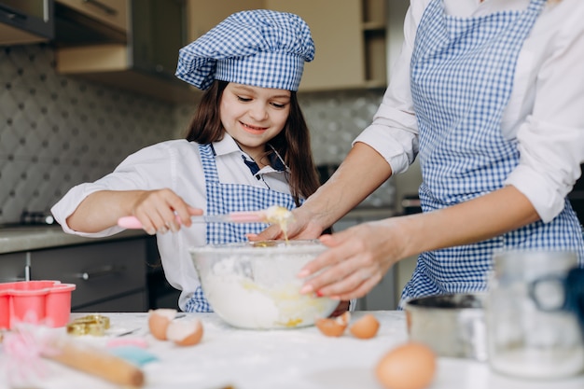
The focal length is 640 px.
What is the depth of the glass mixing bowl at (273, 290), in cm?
90.5
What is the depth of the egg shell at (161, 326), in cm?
87.4
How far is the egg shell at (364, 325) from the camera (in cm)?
84.6
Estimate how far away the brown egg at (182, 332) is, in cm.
83.4
